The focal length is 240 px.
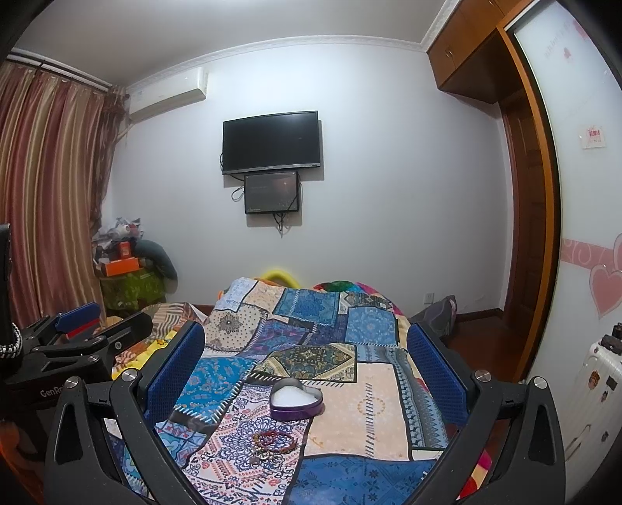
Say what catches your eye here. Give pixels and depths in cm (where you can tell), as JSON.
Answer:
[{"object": "bracelets", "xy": [273, 443]}, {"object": "tin", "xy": [296, 400], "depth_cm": 38.3}]

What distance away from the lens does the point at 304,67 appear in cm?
150.8

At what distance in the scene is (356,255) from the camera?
5.692 ft

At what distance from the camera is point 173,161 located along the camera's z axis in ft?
5.64

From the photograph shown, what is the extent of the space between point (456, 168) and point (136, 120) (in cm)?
296.7

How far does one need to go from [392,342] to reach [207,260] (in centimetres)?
153.2

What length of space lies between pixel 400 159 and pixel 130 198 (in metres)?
2.37

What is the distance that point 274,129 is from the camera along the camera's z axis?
1.55 meters

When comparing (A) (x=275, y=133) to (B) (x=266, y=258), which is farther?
(B) (x=266, y=258)

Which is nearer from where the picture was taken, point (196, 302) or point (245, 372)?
point (245, 372)

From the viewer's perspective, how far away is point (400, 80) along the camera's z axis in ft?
4.79

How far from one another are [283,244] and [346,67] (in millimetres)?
1564

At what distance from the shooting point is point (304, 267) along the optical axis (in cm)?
178.1

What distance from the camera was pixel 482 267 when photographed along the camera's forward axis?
166.0 cm

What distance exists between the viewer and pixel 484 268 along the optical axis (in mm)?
1661

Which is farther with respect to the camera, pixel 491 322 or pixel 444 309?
pixel 491 322

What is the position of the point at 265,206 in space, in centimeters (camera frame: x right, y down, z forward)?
(-25.7, -35.4, 164.7)

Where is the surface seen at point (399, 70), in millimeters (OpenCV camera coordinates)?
(817, -1562, 1441)
